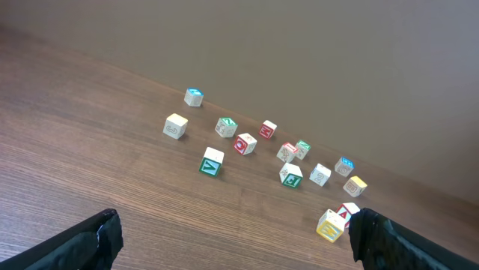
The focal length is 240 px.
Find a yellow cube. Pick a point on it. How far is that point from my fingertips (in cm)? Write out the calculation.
Where the fingertips would meet: pixel (237, 222), depth ≈ 9.5 cm
Yellow cube: pixel (330, 229), depth ≈ 36.2 cm
Forward = object depth − fingertip depth = 36.2 − 9.5 = 26.7 cm
Right of the fingertips ≈ 13.7 cm
Down from the fingertips ≈ 10.6 cm
Straight-line distance = √(forward² + right² + down²) = √(26.7² + 13.7² + 10.6²) = 31.8 cm
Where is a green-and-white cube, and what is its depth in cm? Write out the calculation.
Location: (227, 126)
Edges: (222, 137), (230, 117)
Size in pixels = √((230 − 222)² + (137 − 117)²) = 22 px
True size ≈ 4.4 cm
Depth = focal length × true size ÷ size in pixels = 240 × 4.4 ÷ 22 = 48.0 cm
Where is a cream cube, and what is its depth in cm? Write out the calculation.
Location: (177, 122)
Edges: (170, 136), (180, 116)
Size in pixels = √((180 − 170)² + (136 − 116)²) = 22 px
True size ≈ 3.8 cm
Depth = focal length × true size ÷ size in pixels = 240 × 3.8 ÷ 22 = 41.5 cm
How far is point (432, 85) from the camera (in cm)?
59.1
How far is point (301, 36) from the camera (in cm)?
54.4
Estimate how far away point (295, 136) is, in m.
0.653
